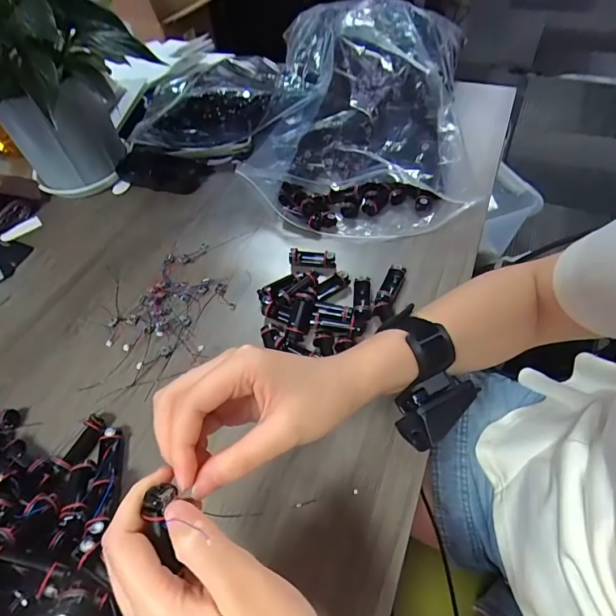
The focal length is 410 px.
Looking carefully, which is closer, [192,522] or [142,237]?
[192,522]

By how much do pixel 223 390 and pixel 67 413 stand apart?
0.233m

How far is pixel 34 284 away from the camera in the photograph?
475mm

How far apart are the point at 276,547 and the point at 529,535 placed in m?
0.228

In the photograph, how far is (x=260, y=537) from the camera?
0.302 meters

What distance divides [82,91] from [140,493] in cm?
47.4

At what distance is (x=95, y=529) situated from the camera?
27.7 cm

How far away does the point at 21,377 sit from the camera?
15.76 inches

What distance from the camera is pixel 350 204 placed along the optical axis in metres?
0.481

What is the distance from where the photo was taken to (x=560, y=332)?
0.342 meters

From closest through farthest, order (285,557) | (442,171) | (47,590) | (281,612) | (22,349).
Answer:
1. (281,612)
2. (47,590)
3. (285,557)
4. (22,349)
5. (442,171)

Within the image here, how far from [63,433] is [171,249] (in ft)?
0.745

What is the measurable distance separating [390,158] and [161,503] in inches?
17.12

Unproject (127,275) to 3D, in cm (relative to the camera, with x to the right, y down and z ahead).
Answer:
(-20.4, -3.7, 46.7)

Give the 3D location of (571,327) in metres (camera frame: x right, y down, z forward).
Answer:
(0.214, 0.016, 0.336)

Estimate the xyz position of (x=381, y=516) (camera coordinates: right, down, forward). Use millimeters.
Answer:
(54, 155, 308)

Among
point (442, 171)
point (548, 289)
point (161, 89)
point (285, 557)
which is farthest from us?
point (161, 89)

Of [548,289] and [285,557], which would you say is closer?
[285,557]

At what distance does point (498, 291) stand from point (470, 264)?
131 millimetres

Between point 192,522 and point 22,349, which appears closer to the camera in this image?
point 192,522

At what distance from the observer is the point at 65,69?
0.465m

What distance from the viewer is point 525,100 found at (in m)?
1.825

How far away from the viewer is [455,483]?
1.494 ft
